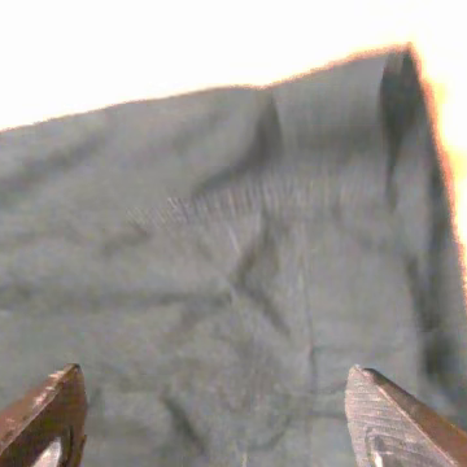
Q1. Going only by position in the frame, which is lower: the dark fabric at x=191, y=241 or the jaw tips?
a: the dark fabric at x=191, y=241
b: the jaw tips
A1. b

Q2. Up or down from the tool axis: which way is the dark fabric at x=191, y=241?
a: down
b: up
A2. a

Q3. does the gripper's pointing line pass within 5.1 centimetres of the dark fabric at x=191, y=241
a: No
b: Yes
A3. b

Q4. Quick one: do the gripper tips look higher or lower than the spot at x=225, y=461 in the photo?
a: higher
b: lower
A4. a

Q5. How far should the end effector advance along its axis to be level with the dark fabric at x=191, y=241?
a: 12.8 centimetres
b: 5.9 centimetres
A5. a

